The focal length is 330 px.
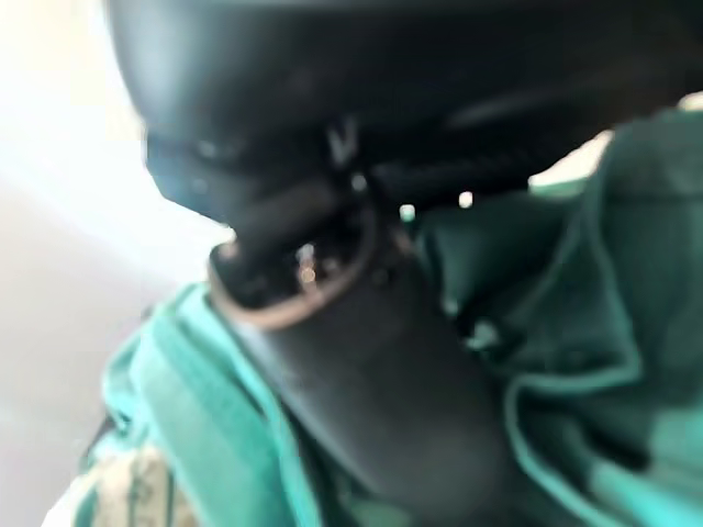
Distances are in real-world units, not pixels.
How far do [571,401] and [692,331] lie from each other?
0.028m

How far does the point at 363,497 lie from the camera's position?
0.081m

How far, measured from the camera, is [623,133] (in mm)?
79

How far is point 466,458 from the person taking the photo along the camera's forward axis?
7.3 centimetres

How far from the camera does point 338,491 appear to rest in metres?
0.083

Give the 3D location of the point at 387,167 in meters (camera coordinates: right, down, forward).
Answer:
(0.008, -0.024, 0.074)

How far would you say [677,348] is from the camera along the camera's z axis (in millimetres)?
70

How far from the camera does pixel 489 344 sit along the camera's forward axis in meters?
0.090

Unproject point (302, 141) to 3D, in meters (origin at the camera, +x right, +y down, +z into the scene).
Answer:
(-0.009, -0.024, 0.061)

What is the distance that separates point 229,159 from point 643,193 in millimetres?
92

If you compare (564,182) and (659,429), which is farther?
(564,182)

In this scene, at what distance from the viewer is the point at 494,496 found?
76 mm

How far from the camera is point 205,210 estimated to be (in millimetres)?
65

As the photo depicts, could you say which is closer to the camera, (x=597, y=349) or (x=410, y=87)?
(x=410, y=87)

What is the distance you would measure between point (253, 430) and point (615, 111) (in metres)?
0.108

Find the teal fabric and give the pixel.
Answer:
(570, 362)

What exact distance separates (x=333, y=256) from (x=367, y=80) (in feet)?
0.098

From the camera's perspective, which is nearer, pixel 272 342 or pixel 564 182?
pixel 272 342
